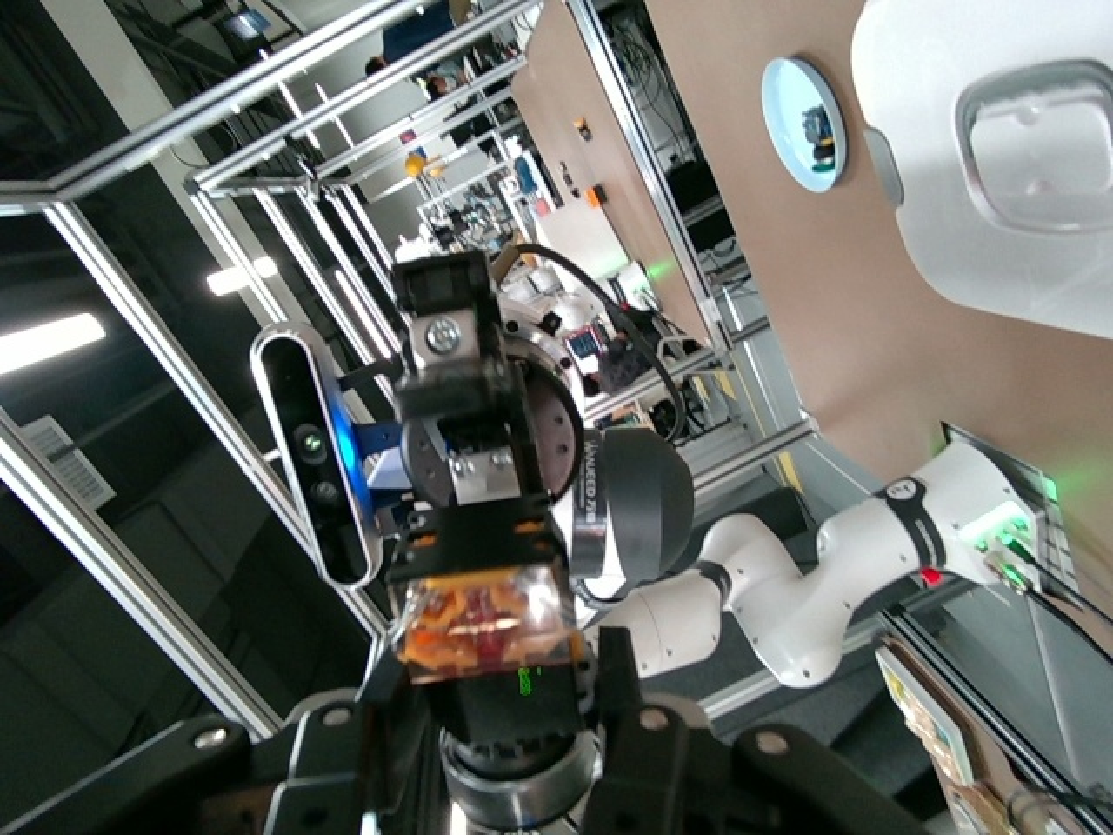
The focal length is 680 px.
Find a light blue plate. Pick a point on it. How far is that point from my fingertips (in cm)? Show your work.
Where the fingertips would meet: at (516, 665), depth ≈ 16.4 cm
Light blue plate: at (793, 87), depth ≈ 87.1 cm
Forward = object depth - fingertip depth = 87.1 - 16.4 = 70.7 cm
Right of the fingertips ≈ 31.4 cm
Down from the fingertips ≈ -49.3 cm
Distance = sqrt(forward^2 + right^2 + down^2) = sqrt(70.7^2 + 31.4^2 + (-49.3)^2) = 91.7 cm
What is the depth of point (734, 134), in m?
1.19
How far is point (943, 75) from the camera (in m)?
0.42
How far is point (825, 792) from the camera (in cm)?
9.7
